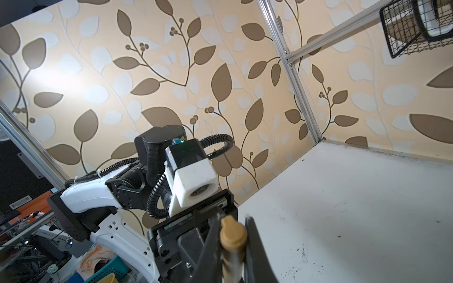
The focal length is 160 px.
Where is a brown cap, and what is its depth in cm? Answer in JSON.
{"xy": [233, 232], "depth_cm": 7.4}
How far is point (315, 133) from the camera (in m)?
0.843
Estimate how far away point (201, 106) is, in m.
0.694
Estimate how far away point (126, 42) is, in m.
0.591
